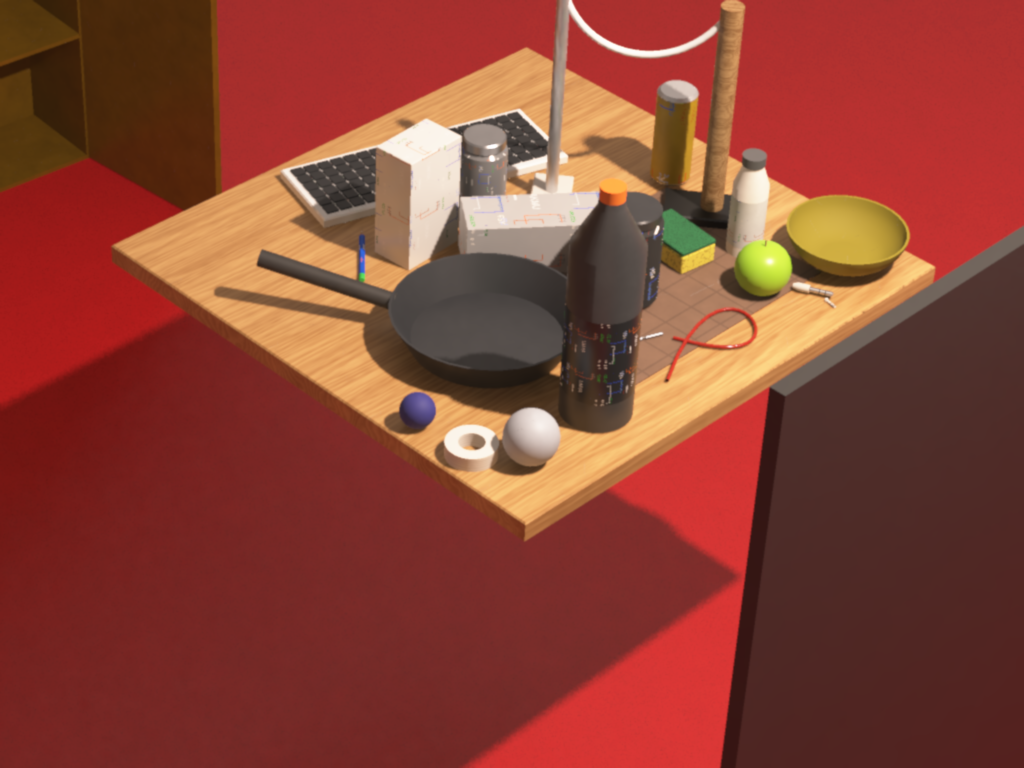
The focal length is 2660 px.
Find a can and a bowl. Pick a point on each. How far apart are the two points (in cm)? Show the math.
Can: pixel (674, 133), depth ≈ 343.4 cm
Bowl: pixel (847, 234), depth ≈ 340.5 cm
Gap in the image plane ≈ 25.7 cm
Depth gap = 343.4 − 340.5 = 2.9 cm
Straight-line distance = √(gap in the image plane² + depth gap²) = √(25.7² + 2.9²) = 25.9 cm
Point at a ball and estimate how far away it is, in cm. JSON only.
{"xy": [417, 410], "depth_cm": 303.2}
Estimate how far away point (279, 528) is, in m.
4.108
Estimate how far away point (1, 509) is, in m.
4.115
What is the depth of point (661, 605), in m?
4.006
